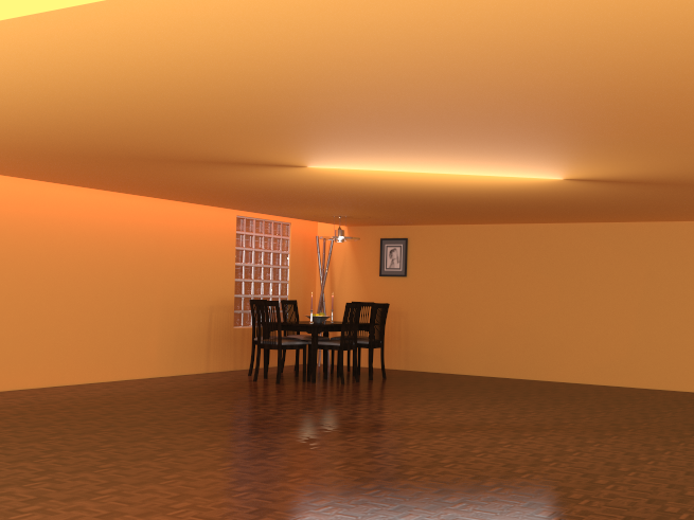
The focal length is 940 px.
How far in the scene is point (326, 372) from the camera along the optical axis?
9.63 meters

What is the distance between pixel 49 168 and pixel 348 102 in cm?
334

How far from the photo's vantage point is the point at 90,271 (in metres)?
8.49

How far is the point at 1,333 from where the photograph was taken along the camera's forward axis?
25.1 ft

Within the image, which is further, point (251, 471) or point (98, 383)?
point (98, 383)

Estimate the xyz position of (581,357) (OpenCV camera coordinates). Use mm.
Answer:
(2497, 1043, 10048)

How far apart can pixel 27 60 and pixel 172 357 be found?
20.5 feet

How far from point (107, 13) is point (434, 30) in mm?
999

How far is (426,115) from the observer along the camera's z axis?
4362mm

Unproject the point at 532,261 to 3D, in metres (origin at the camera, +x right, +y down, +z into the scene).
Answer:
(2.03, 0.02, 10.37)

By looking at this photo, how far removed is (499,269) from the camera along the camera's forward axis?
1057 cm

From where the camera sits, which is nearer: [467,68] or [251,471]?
[467,68]

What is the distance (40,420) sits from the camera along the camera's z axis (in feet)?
19.8

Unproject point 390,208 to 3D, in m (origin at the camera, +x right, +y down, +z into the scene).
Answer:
(0.41, -0.49, 9.00)

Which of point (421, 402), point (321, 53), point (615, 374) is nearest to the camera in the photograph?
point (321, 53)

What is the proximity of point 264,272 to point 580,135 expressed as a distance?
6498 millimetres

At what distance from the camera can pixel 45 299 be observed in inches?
316

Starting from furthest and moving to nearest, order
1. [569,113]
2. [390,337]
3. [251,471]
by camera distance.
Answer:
1. [390,337]
2. [251,471]
3. [569,113]

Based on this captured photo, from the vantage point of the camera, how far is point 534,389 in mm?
9254

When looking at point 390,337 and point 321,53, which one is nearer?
point 321,53

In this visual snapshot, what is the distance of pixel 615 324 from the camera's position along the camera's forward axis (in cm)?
988

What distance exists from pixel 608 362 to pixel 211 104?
22.4 ft

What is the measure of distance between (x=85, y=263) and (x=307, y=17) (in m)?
6.06
